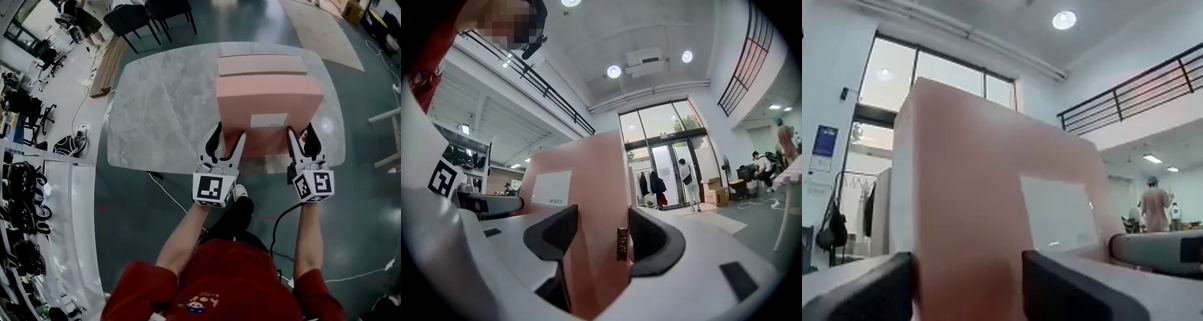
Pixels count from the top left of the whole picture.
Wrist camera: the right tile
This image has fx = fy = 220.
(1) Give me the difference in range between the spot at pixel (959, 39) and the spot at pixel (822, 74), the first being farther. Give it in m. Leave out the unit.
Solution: 1.69
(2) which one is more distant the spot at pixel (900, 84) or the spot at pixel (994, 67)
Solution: spot at pixel (994, 67)
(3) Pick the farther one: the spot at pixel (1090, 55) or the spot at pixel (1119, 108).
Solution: spot at pixel (1090, 55)
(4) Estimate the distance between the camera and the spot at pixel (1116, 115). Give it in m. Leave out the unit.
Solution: 4.67
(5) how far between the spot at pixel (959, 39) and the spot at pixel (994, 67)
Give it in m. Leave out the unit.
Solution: 1.11
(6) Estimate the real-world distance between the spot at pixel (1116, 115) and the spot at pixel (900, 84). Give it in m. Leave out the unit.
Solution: 4.55
